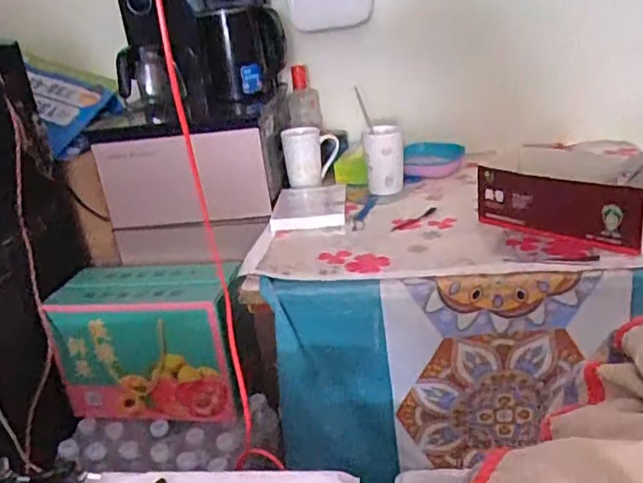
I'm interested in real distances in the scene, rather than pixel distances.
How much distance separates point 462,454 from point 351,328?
0.26 metres

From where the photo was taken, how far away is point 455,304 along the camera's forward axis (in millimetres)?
815

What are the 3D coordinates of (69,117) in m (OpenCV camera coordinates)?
(-0.491, -0.241, 1.196)

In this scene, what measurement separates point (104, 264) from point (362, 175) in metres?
0.52

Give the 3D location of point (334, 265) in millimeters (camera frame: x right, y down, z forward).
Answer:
(19, 34, 878)

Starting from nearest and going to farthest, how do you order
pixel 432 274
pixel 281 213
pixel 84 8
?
pixel 432 274 → pixel 281 213 → pixel 84 8

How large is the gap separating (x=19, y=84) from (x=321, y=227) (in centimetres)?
54.7

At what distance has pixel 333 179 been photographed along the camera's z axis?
1231mm

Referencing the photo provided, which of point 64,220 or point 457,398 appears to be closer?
point 457,398

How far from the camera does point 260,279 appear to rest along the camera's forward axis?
858mm

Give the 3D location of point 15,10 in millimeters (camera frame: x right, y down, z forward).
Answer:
(-606, -457, 1214)

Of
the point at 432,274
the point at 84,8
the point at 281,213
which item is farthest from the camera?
the point at 84,8

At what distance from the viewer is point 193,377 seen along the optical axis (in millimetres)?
1041

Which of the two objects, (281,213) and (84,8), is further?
(84,8)

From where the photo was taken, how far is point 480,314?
816 mm

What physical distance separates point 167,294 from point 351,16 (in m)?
0.60

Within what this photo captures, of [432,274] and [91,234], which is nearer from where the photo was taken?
[432,274]

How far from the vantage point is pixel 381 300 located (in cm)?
82.9

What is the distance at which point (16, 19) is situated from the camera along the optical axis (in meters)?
1.23

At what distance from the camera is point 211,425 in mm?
1075

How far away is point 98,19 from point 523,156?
81.8 centimetres

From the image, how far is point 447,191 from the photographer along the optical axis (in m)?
1.15

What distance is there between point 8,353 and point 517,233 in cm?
78.2
